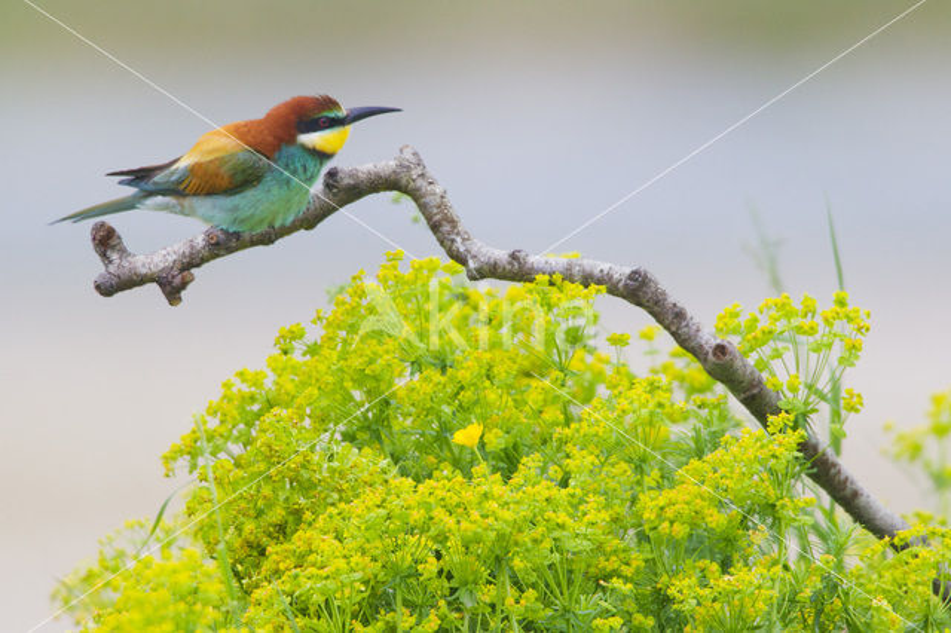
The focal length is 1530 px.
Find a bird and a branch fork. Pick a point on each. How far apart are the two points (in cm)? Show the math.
Bird: pixel (244, 170), depth: about 106.5 cm
Branch fork: pixel (508, 271), depth: about 105.6 cm
Gap in the image plane: about 19.7 cm
Depth gap = 106.5 - 105.6 = 0.9 cm
Straight-line distance = sqrt(gap in the image plane^2 + depth gap^2) = sqrt(19.7^2 + 0.9^2) = 19.7 cm
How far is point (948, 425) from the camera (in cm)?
109.8
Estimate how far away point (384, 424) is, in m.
0.995
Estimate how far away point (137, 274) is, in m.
1.093
